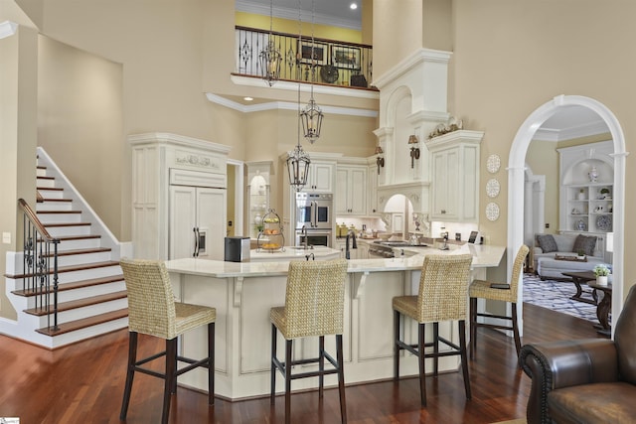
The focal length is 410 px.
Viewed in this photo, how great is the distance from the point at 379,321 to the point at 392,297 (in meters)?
0.24

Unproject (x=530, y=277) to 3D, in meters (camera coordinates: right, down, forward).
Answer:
(4.96, 1.53, 9.50)

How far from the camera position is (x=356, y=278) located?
3518 millimetres

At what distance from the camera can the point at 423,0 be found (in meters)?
6.11

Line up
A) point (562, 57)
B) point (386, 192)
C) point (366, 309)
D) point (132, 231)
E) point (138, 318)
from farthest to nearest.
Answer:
1. point (386, 192)
2. point (132, 231)
3. point (562, 57)
4. point (366, 309)
5. point (138, 318)

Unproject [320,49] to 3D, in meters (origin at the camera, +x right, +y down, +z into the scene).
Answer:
(0.06, -4.05, 10.10)

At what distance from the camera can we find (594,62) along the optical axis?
398cm

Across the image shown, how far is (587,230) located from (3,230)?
454 inches

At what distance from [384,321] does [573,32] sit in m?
3.56

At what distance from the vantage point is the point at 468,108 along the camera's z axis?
5.84 metres

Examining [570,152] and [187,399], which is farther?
[570,152]

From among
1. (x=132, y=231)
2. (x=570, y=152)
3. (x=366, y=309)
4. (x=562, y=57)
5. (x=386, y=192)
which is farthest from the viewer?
(x=570, y=152)

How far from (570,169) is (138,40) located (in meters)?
9.98

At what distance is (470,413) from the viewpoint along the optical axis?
9.91 ft

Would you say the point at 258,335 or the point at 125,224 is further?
the point at 125,224

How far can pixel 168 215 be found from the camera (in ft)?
19.7

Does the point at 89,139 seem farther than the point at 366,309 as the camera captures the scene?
Yes

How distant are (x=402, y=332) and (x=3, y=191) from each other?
197 inches

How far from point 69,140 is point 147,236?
7.95 feet

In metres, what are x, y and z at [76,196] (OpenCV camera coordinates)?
(-3.92, -0.26, 6.59)

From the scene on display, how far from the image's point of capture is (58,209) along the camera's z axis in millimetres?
6422

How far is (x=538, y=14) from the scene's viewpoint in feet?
15.4

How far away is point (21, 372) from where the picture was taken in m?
3.75
